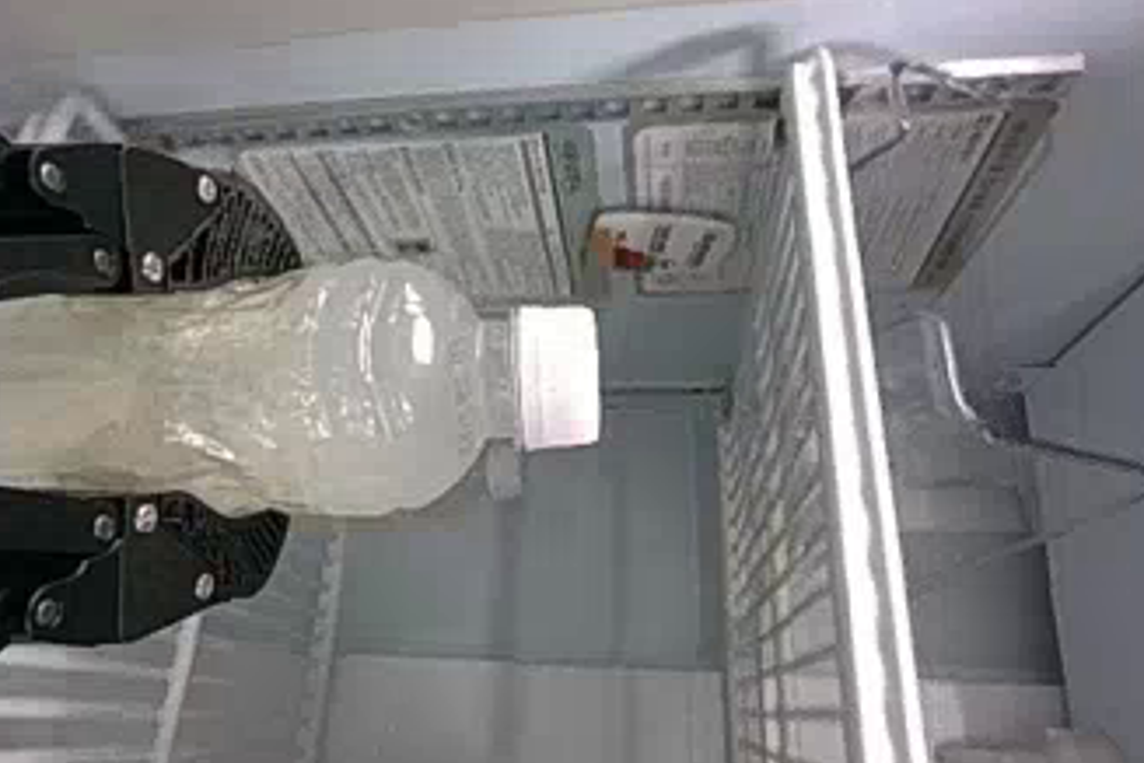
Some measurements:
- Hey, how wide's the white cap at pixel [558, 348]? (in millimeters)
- 17 millimetres
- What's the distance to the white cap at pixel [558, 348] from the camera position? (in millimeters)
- 161 millimetres
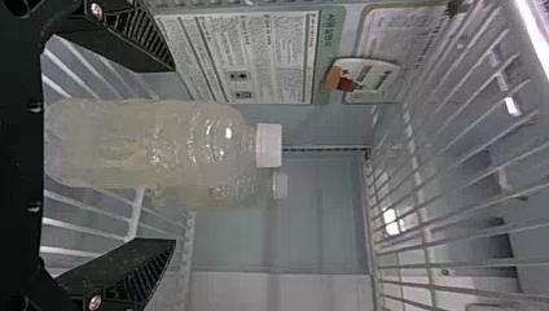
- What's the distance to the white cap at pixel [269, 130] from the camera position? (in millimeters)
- 191 millimetres
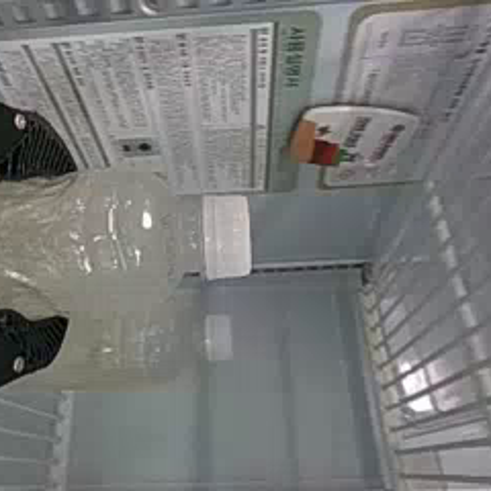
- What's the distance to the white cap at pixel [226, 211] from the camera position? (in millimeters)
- 160 millimetres
